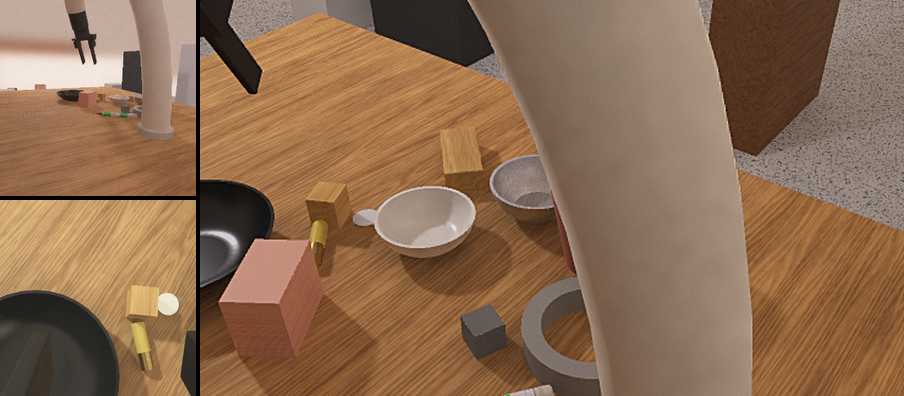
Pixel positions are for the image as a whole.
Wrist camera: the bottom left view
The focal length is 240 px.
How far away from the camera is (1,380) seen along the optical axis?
0.25m

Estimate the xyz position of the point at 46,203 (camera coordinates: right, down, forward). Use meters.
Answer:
(-0.063, -0.114, 0.296)

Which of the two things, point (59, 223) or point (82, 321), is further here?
point (59, 223)

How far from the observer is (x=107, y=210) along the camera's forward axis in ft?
0.97

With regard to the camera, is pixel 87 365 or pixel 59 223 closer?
pixel 87 365

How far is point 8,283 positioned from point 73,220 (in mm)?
107

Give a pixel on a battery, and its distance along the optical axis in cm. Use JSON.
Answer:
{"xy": [142, 346], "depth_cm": 25.1}

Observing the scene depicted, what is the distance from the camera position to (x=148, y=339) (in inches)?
10.48

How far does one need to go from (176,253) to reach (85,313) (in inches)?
5.27

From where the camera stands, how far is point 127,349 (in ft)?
0.86

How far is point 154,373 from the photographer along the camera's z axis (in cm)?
25.9

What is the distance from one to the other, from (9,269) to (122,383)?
0.585 ft

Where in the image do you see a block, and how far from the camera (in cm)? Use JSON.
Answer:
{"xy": [142, 302], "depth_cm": 24.1}

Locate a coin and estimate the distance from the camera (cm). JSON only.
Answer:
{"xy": [168, 304], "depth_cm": 27.2}

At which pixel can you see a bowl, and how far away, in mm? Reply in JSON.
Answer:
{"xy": [71, 339], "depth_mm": 259}

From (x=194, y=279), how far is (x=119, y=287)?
8.7cm

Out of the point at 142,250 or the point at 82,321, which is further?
the point at 142,250

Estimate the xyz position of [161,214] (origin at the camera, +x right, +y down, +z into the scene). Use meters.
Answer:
(0.077, -0.103, 0.297)

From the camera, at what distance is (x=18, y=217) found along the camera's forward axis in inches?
11.47

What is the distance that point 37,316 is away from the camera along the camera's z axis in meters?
0.26

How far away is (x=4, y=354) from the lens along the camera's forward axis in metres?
0.26
